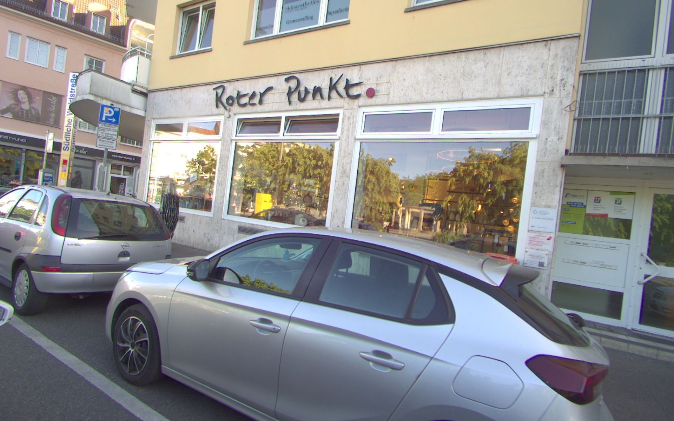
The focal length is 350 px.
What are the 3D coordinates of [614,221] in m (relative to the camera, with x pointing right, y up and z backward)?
(5.10, -0.03, -6.39)

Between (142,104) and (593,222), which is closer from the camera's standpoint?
(593,222)

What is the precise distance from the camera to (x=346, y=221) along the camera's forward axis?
7056 mm

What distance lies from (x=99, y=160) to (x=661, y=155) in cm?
2932

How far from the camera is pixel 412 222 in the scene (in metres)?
11.9

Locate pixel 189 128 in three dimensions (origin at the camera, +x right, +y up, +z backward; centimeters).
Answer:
(-425, 250, -988)

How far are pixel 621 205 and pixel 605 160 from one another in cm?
123

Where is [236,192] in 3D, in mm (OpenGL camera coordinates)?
(-2689, 698, -9083)

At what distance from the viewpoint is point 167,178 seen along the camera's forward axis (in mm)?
11335

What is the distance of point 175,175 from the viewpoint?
1158 cm

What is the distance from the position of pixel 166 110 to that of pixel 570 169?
10.3 meters

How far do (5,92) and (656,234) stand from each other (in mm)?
31034

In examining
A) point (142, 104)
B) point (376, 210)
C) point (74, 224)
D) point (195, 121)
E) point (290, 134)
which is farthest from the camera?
point (376, 210)

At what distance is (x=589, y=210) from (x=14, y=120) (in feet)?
97.9

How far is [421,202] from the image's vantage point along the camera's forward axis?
1180 centimetres

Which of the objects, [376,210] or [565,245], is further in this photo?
[376,210]

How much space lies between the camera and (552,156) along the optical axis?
5244 millimetres

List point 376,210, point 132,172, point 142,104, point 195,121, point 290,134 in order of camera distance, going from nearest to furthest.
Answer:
1. point 290,134
2. point 195,121
3. point 142,104
4. point 376,210
5. point 132,172

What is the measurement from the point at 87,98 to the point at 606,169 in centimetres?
1204

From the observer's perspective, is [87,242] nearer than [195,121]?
Yes

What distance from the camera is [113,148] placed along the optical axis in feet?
27.0

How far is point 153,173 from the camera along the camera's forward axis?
10.9 metres

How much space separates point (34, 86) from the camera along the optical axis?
72.8ft
